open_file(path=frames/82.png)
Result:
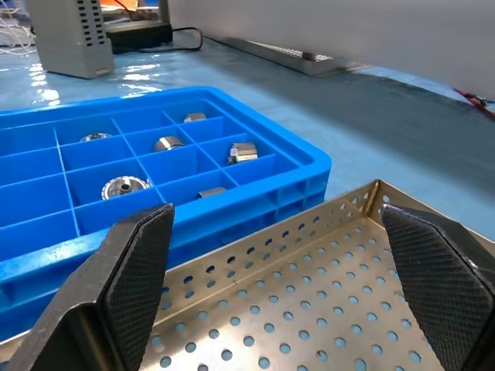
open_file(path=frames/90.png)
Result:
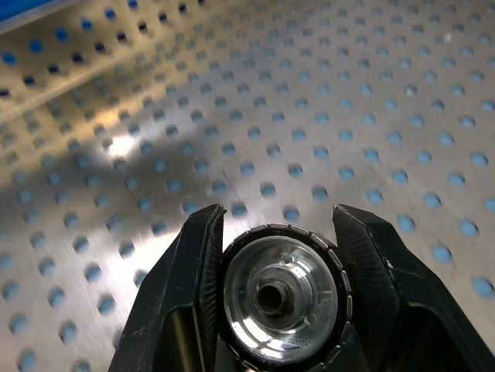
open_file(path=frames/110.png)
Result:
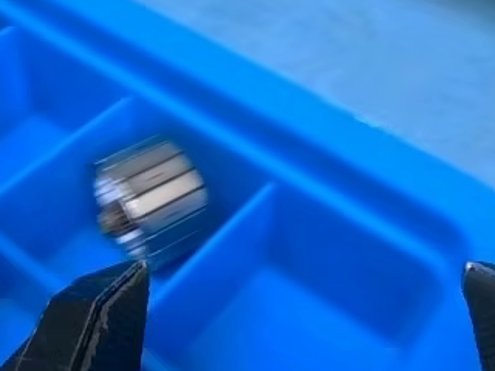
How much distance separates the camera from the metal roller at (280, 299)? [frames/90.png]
3 in

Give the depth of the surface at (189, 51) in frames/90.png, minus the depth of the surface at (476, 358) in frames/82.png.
5 in

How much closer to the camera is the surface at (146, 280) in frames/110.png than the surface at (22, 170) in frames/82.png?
6 in

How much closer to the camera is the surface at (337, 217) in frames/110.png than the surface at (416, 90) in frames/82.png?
17 in

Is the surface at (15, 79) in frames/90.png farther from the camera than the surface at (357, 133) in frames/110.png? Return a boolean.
true

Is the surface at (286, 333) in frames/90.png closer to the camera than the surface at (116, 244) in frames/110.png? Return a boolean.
true

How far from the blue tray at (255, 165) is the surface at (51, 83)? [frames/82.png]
19 in

